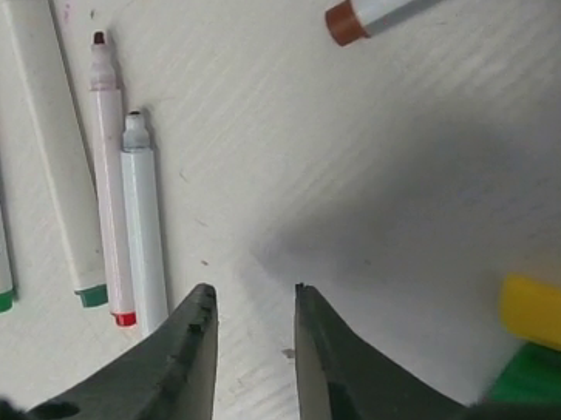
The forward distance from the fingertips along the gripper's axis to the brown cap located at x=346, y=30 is 3.5 cm.
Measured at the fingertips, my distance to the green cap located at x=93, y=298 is 6.3 cm.
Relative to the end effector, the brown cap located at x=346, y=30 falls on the right.
